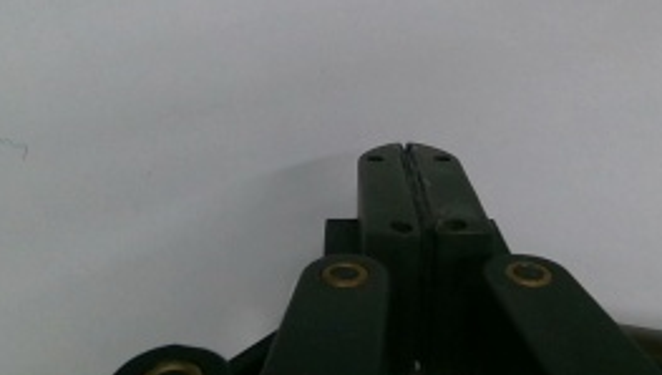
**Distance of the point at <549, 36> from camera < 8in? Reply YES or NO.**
YES.

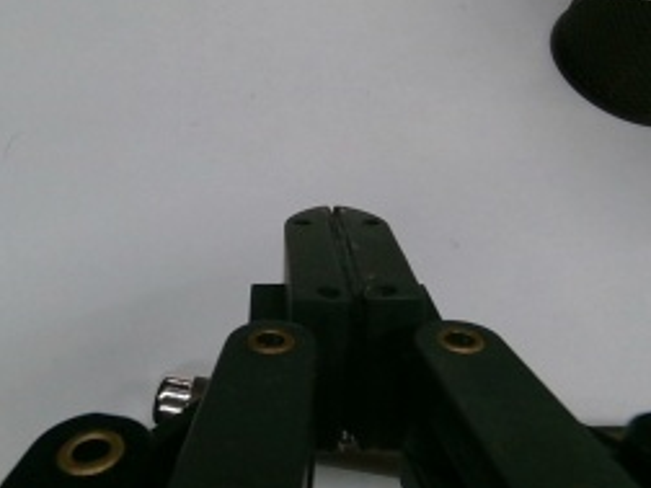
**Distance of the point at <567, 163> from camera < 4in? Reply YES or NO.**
NO.

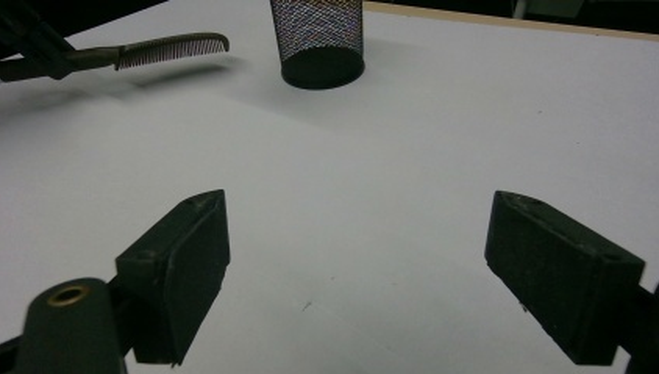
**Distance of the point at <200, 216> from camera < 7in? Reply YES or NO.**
YES.

